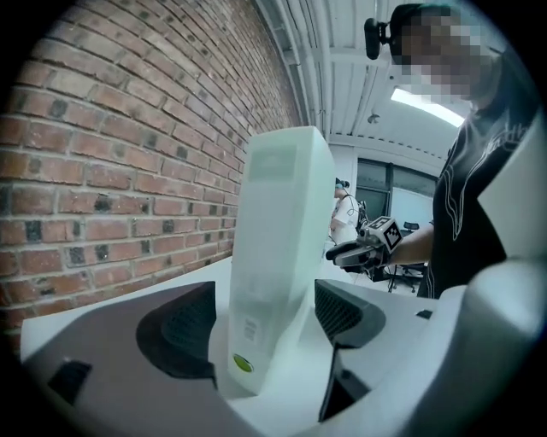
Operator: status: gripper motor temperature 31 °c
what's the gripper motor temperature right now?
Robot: the gripper motor is at 31 °c.
Operator: distance from camera to the point at (372, 171)? Give it in centimeters. Reply in plain English.
Robot: Maybe 254.6 centimeters.
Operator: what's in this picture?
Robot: a tall pale green container stands upright on a white surface between two dark gripper fingers, with a brick wall on the left and a person in black on the right.
Operator: Work out how far the point at (273, 256) is from the point at (262, 201). Give it in centimeters. Reply in plain English.
Robot: That's roughly 3.1 centimeters.
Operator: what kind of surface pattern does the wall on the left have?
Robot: it's made of reddish-brown bricks with some darker ones mixed in.
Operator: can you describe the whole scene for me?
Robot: a gripper with two dark ridged fingers is positioned around a pale, upright container on a white tabletop. a brick wall runs along the left, and a person in a black top stands on the right with a device on their hand. farther back there's another person in a white top, and a bright light is on overhead.
